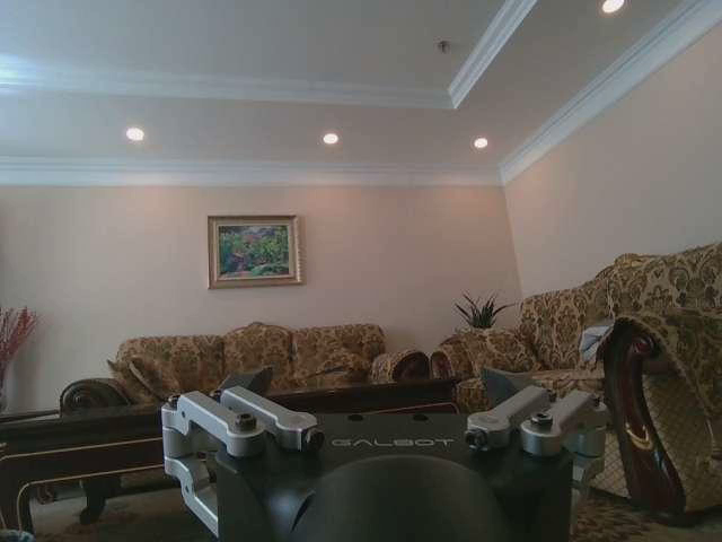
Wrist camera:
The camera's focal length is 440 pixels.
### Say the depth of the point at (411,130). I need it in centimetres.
371.1 cm

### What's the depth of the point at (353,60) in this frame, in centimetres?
295.2 cm

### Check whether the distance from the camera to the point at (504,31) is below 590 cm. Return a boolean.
true

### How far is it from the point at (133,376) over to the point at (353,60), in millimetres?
2496 mm

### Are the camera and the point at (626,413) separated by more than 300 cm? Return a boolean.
false

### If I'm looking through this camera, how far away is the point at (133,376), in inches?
107.2 in

